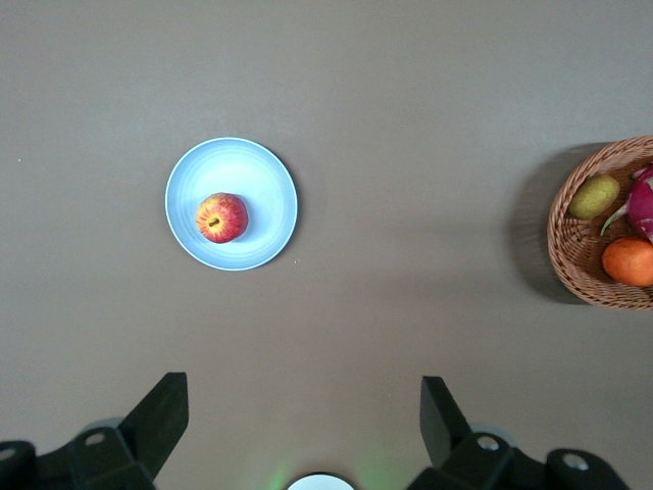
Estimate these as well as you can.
Question: which direction does the apple seen at <221, 218> have to move sideways to be centered in the pic?
Answer: right

Question: Given the location of the apple seen at <221, 218>, what camera-frame translation (left/right, up/down, forward/back) would bring the plate seen at <263, 173> to it? [cm] Use signs: + is right and up and forward.
Answer: [-5.1, -7.3, -4.6]

Question: Is the apple seen at <221, 218> narrower than 4.2 cm or not? (yes/no)
Answer: no

